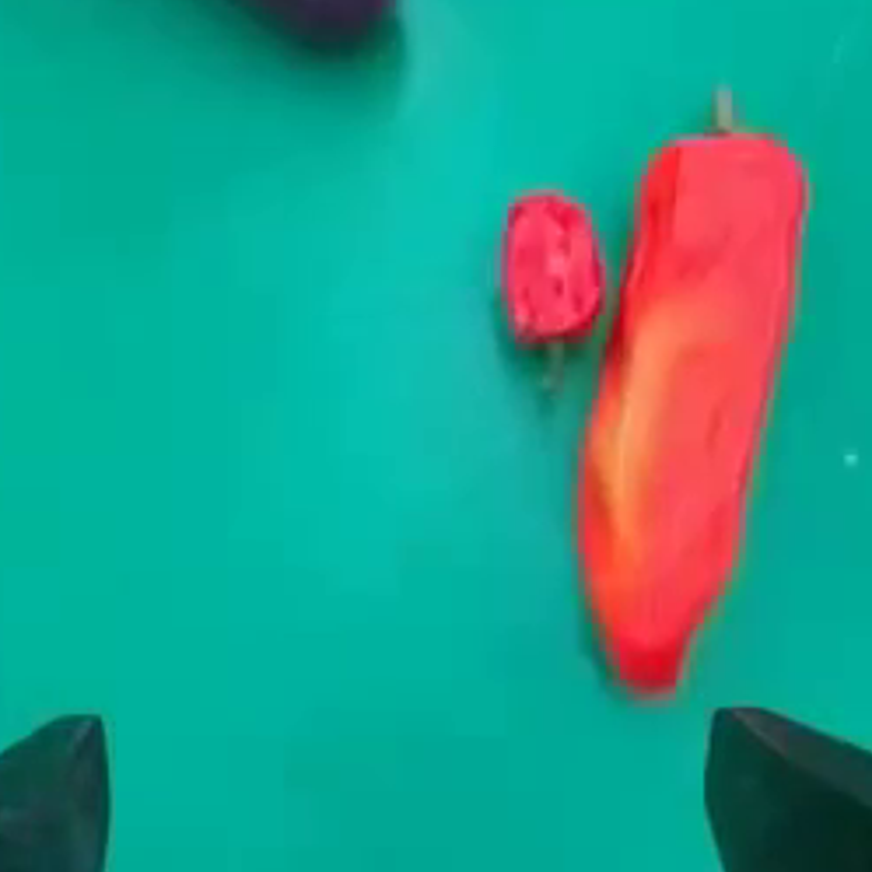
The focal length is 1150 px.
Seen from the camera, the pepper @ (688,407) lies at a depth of 26.2 centimeters.
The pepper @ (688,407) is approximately 3.7 centimeters in width.
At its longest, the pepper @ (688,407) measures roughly 13.1 centimeters.
